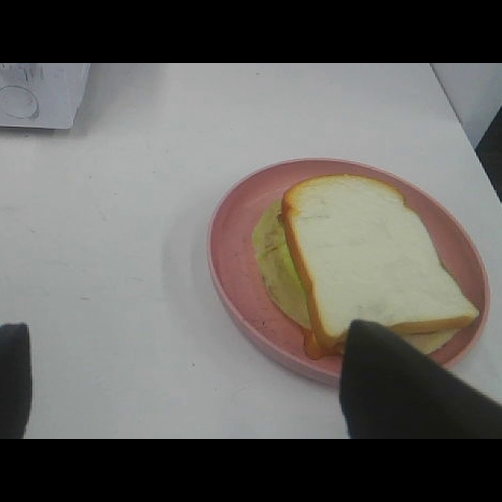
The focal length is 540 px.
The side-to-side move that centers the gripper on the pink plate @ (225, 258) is 3.7 cm right.
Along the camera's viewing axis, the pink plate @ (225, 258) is 43.0 cm out.
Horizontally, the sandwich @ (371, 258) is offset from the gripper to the right.
